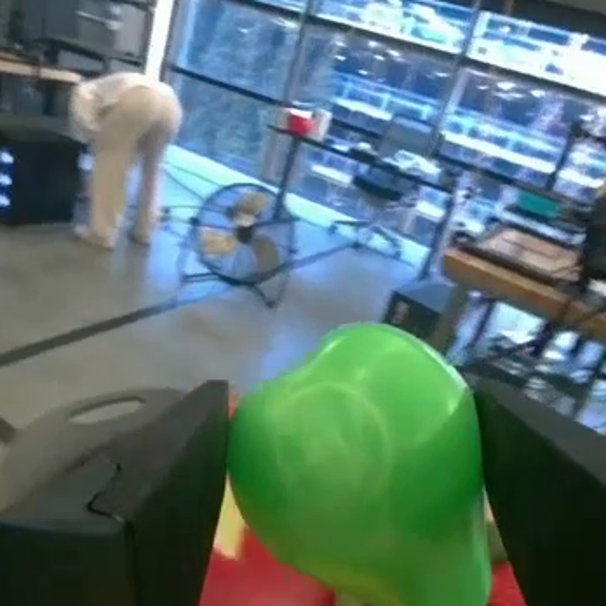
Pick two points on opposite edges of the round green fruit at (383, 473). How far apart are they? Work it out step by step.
Actual size ≈ 4.3 cm
Opposite edges: (233, 496), (482, 459)
Size in the image = sqrt((482 - 233)^2 + (496 - 459)^2) = 252 px
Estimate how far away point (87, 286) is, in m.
2.676
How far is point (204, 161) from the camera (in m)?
5.171
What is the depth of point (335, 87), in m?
4.515
